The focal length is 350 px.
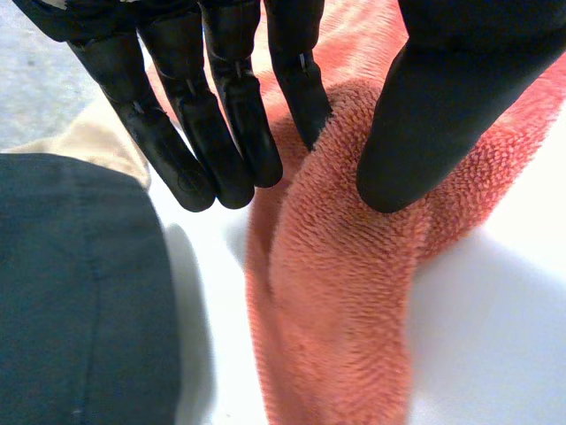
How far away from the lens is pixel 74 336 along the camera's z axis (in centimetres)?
12.9

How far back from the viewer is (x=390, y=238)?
0.120m

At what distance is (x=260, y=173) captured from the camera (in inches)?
5.12
